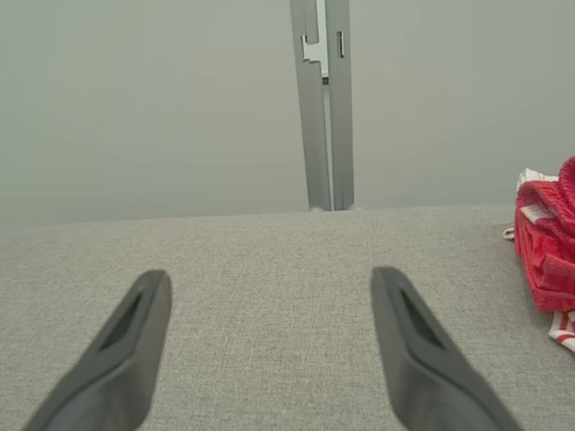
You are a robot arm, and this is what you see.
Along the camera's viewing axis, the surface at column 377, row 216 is 48.3 centimetres out.
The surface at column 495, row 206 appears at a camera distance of 48.3 centimetres.
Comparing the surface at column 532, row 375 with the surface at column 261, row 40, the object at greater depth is the surface at column 261, row 40.
